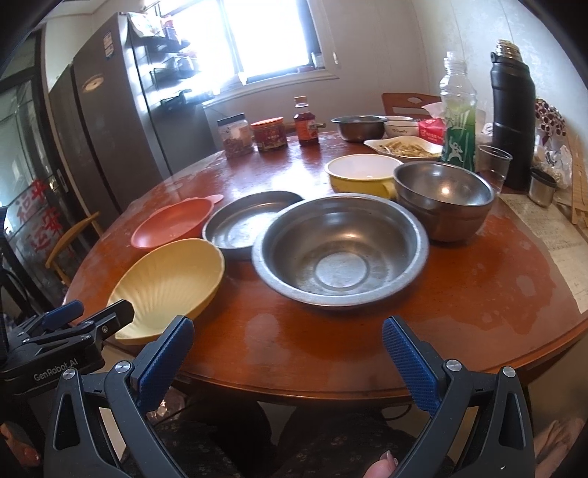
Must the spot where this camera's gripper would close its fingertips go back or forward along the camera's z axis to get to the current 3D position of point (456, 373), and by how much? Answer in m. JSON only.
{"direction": "back", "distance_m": 0.073}

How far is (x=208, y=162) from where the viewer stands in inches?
28.19

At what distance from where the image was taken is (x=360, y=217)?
0.228 m

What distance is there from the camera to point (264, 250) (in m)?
0.193

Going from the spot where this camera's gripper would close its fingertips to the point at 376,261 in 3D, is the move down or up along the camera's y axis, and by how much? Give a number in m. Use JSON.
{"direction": "up", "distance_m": 0.027}

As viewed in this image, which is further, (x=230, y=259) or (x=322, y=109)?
(x=322, y=109)

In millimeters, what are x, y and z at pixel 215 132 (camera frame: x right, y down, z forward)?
(-527, -843, 1385)

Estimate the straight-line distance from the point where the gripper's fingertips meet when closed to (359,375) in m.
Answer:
0.066

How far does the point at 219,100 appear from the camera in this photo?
125.6 centimetres

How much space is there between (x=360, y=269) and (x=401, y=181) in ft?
0.366

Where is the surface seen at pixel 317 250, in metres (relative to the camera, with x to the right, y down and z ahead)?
(0.028, 0.000, 0.235)

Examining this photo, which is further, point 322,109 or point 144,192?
point 322,109

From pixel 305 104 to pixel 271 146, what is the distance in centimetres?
16.4

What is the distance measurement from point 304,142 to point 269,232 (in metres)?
0.502

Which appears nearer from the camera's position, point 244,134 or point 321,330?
point 321,330

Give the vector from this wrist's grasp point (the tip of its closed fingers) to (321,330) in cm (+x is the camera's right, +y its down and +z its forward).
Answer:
(2.3, 2.4, 3.8)

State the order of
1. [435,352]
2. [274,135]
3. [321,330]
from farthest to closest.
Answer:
[274,135], [321,330], [435,352]

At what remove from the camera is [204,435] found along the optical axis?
0.810ft

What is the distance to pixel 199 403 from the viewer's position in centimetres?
33.5

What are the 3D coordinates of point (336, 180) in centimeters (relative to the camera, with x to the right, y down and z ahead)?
(5.9, -9.0, 27.5)

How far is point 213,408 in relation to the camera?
32.4 centimetres

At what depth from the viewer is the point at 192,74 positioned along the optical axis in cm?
93.5

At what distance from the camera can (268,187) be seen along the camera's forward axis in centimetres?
40.4

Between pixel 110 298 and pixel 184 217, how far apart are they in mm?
202

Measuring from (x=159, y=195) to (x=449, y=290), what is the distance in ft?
2.210

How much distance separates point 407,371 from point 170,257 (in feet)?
0.880

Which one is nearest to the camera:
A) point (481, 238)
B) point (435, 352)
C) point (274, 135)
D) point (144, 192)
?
point (435, 352)
